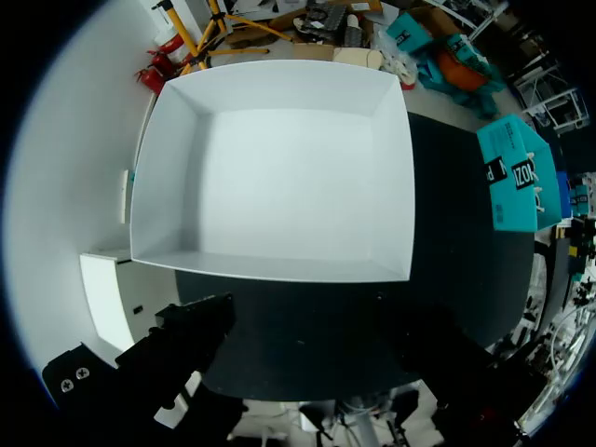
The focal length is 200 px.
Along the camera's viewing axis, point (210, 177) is 34 cm out.
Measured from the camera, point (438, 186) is 35 cm away.
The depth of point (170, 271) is 100 cm.
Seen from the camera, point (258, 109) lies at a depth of 34 cm.
